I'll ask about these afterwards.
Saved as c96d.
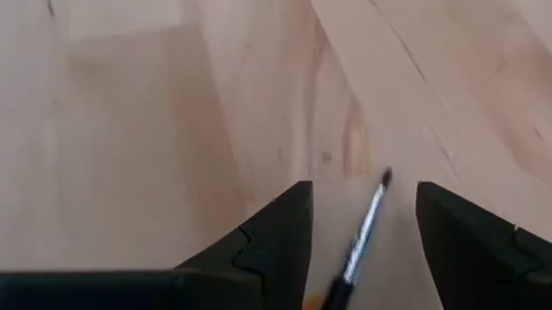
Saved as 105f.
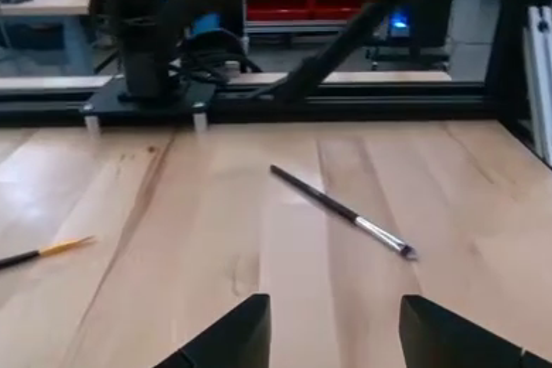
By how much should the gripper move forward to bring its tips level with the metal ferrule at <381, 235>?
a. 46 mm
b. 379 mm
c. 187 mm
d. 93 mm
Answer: c. 187 mm
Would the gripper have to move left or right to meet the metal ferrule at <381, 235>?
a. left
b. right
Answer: b. right
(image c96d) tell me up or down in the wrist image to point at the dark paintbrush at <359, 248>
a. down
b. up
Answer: a. down
